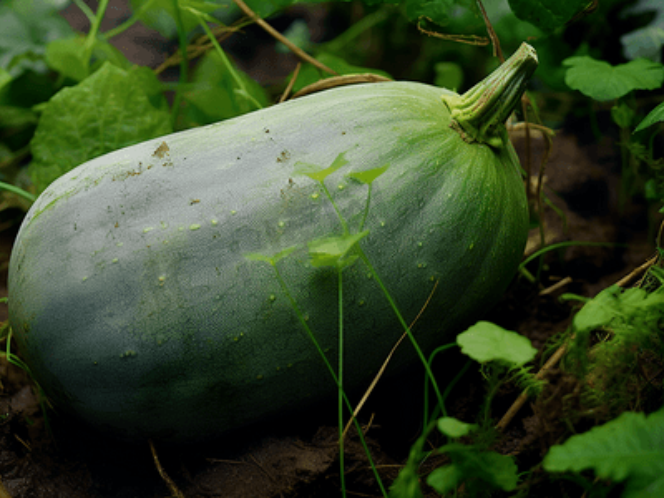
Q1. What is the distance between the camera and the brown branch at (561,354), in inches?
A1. Approximately 17 in.

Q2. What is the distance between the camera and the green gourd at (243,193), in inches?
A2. Approximately 18 in.

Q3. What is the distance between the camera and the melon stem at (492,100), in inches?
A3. Approximately 19 in.

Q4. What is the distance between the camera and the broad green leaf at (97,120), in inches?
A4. Approximately 24 in.

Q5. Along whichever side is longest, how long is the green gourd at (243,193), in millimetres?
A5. Around 326 mm, longest side.

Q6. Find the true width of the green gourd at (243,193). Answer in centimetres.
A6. Close to 18 cm.

